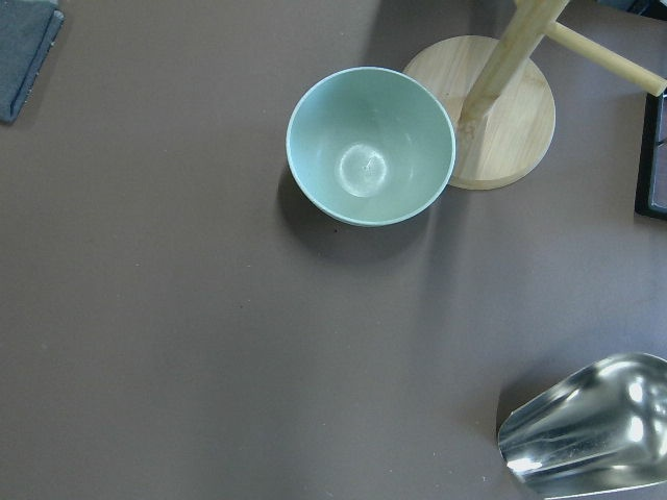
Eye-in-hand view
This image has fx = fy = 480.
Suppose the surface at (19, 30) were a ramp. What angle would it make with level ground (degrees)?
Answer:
Around 3 degrees.
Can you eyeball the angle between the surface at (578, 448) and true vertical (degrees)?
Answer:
Around 78 degrees.
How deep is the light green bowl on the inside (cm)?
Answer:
Around 4.7cm.
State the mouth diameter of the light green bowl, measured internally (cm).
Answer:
Around 12.5cm.
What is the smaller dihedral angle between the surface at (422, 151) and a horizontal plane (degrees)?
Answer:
Around 55 degrees.
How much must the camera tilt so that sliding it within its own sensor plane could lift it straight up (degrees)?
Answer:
Around 78 degrees.
